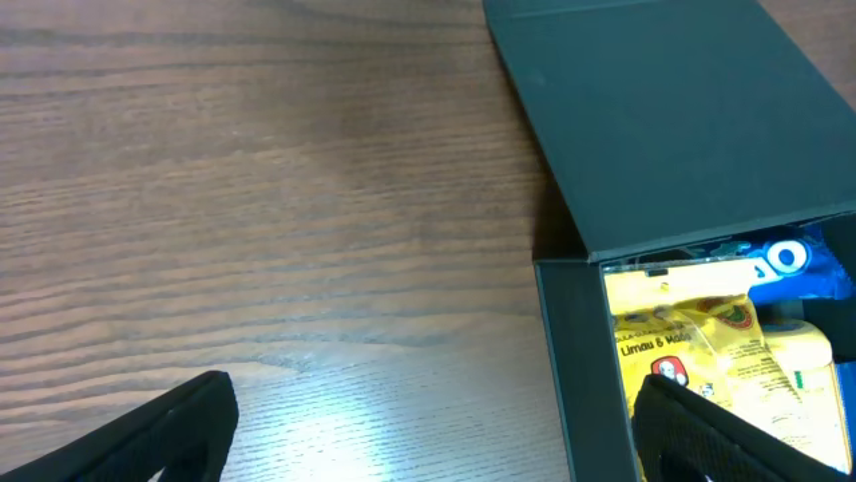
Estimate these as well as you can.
**Question:** Left/right offset of the yellow packet near 696,340 with respect to the end effector? Roughly is fine.
**Answer:** Right by 14 centimetres.

**Question:** After a 26 centimetres push forward along its pointing axis, is the end effector still shy of the yellow packet near 696,340?
**Answer:** No.

